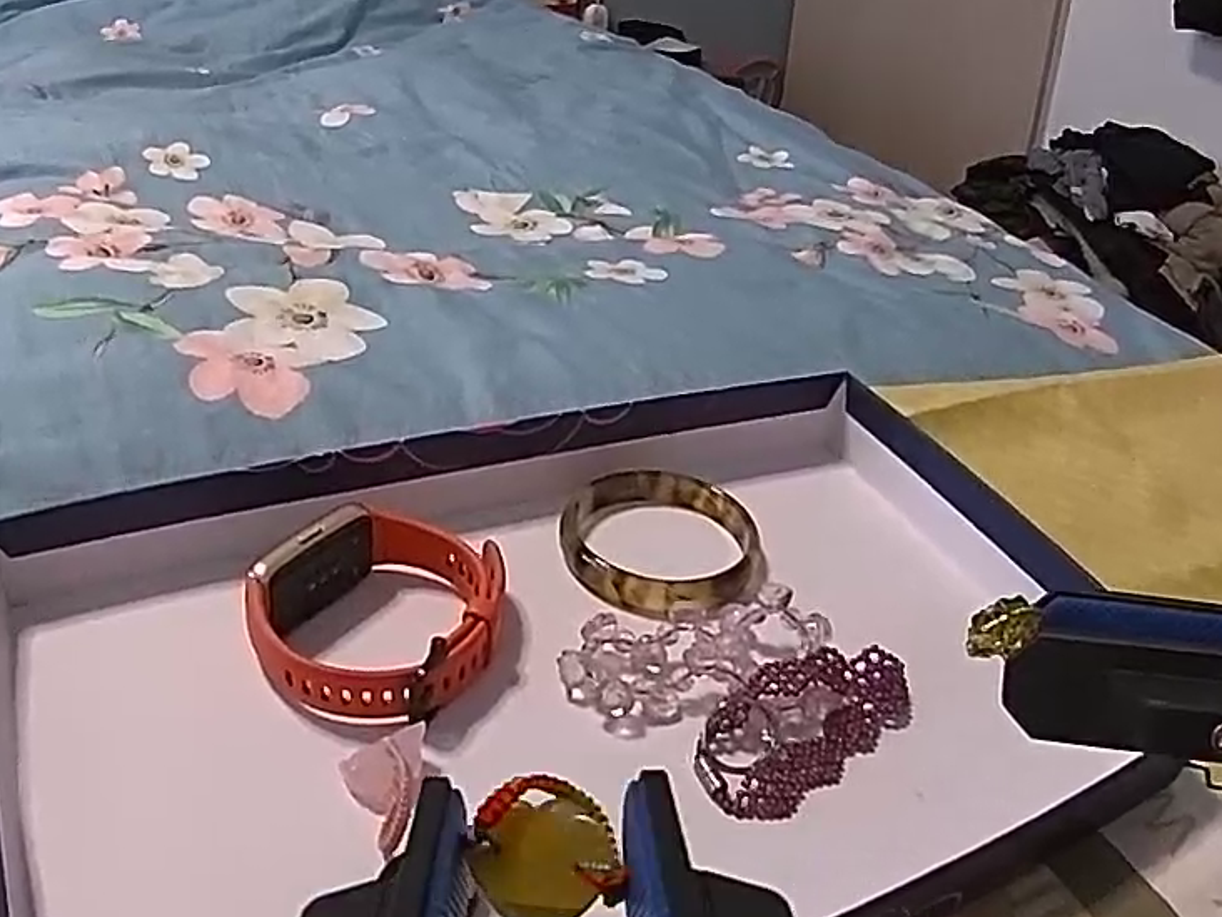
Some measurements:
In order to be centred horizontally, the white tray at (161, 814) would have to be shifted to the right.
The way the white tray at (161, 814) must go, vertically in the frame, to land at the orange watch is up.
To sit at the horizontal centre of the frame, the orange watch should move right.
